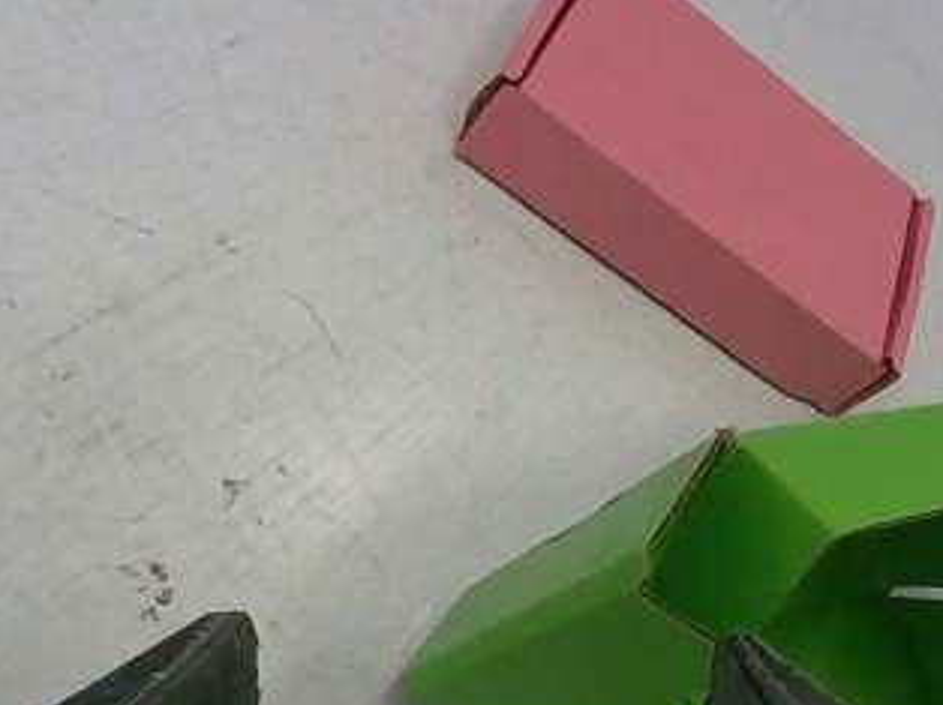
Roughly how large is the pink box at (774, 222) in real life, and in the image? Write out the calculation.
Physical size: about 12.8 cm
Edge pixels: (522, 37), (912, 323)
Size in the image = sqrt((912 - 522)^2 + (323 - 37)^2) = 484 px
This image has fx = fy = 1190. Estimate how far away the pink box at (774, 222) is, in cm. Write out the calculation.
Distance from the camera = focal length * physical size / size in the image = 1190 * 12.8 / 484 = 31.5 cm
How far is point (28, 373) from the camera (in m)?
0.22
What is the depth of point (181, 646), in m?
0.13
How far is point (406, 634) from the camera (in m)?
0.23
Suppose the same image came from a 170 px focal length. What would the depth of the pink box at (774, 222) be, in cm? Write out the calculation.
Distance from the camera = focal length * physical size / size in the image = 170 * 12.8 / 484 = 4.5 cm
